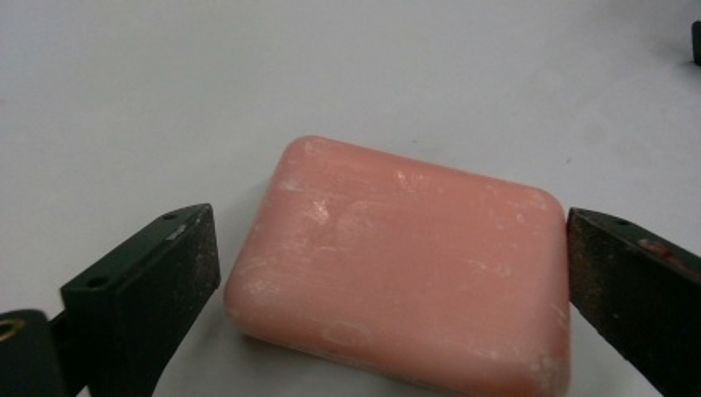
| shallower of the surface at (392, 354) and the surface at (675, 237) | the surface at (392, 354) |
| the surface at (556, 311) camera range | 3.1 inches |
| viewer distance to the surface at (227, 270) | 4.0 inches |
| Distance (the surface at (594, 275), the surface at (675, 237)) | 2.8 inches |
